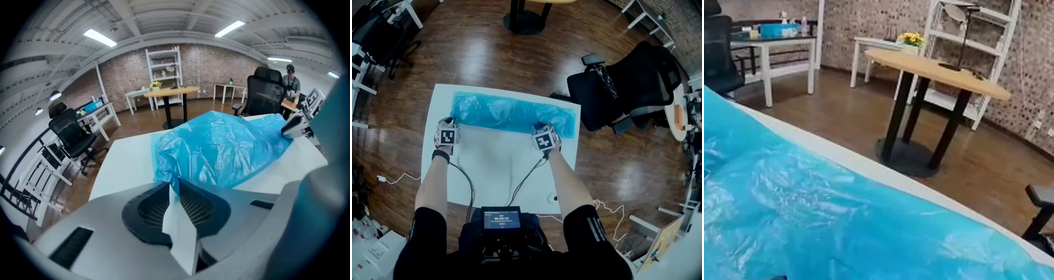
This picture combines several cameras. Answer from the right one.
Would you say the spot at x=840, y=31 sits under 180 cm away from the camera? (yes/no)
no
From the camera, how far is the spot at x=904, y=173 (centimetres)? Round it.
154 cm
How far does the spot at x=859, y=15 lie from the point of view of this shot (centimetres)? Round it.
349 cm
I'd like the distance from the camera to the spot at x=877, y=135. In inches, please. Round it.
79 in
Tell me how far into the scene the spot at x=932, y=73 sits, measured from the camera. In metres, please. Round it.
1.06 m
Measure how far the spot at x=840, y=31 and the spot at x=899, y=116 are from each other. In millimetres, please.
3109 mm
